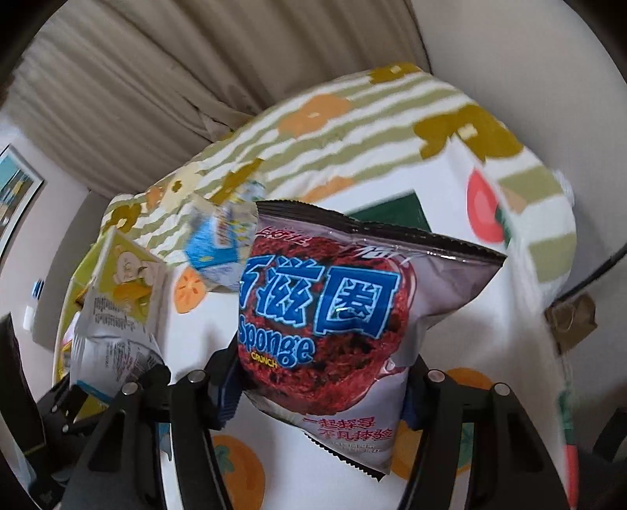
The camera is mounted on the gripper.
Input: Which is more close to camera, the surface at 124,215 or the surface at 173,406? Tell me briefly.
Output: The nearer one is the surface at 173,406.
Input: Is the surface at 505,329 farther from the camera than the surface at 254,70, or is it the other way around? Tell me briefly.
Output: That's the surface at 254,70.
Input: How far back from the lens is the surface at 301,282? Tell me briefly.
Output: The depth is 8.2 cm.
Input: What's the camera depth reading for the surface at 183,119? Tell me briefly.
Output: It's 94.8 cm away.
